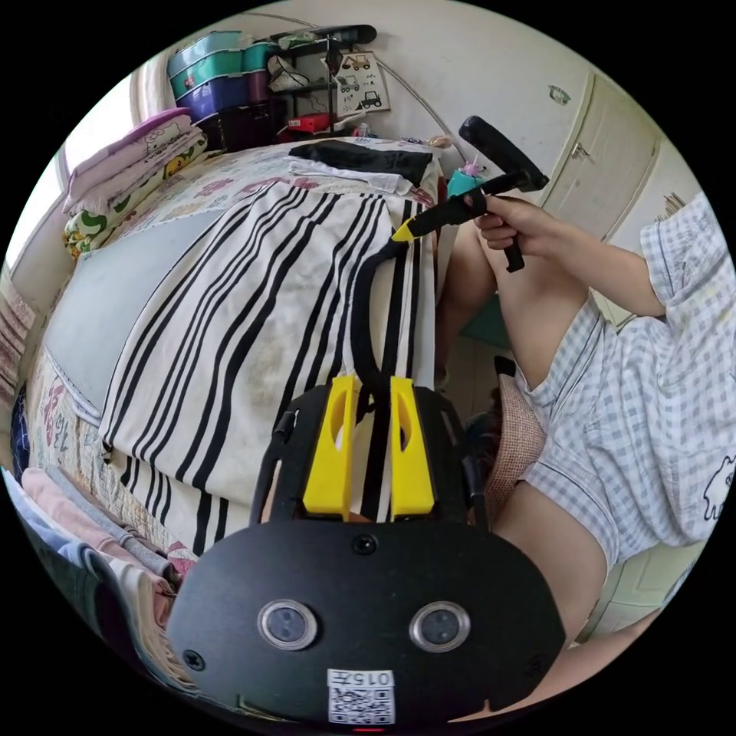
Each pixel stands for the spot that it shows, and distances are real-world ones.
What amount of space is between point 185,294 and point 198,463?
24.4 cm

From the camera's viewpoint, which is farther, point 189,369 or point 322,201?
point 322,201

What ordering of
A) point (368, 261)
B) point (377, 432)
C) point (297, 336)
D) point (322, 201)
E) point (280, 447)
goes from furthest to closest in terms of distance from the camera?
point (322, 201) → point (368, 261) → point (297, 336) → point (377, 432) → point (280, 447)

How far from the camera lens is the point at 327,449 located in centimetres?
7.9

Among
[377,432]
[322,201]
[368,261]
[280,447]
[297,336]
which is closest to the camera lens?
[280,447]

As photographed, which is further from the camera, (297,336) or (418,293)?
(418,293)

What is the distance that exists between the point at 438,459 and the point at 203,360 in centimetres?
25.7

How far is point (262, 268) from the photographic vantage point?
0.256m

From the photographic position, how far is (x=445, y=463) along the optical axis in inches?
2.90

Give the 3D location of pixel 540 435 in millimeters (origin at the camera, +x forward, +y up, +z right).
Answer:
(349, -124, 351)

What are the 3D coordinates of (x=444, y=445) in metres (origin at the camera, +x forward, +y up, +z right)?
(0.080, -0.028, 0.030)

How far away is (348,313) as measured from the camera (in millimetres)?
241

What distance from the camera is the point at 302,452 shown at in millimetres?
77

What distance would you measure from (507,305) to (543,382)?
0.169m

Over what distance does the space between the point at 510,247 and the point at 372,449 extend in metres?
0.303

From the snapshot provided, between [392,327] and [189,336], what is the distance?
0.846ft

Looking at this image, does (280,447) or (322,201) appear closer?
(280,447)

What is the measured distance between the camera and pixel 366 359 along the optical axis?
8.63 inches

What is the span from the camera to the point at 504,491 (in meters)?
0.328

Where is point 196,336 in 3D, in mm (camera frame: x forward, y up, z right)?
(214, 49, -214)

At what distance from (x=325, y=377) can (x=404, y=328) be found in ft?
0.364

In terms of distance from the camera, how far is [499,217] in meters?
0.190

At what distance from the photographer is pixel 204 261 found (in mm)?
264
